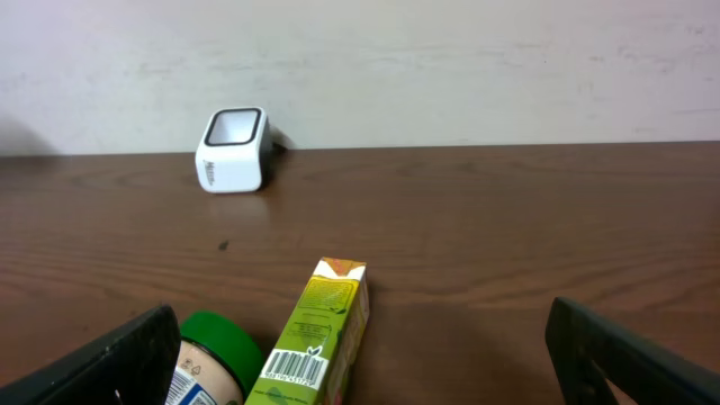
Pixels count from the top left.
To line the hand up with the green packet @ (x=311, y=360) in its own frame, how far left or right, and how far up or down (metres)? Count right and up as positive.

[-0.026, -0.098]

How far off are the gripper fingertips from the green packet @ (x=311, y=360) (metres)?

0.128

